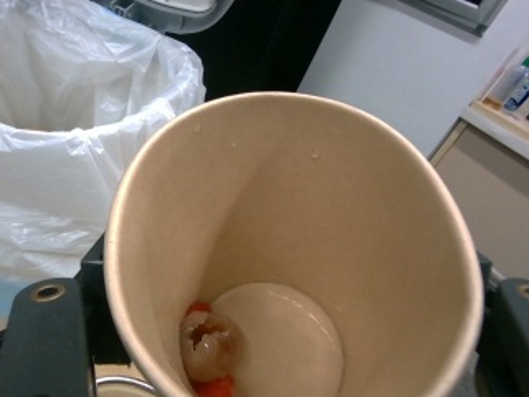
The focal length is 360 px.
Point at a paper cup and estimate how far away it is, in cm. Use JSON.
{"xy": [293, 248], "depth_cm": 15.0}
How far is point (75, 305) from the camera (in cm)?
6.4
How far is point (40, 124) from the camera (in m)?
0.345
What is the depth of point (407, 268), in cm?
9.0
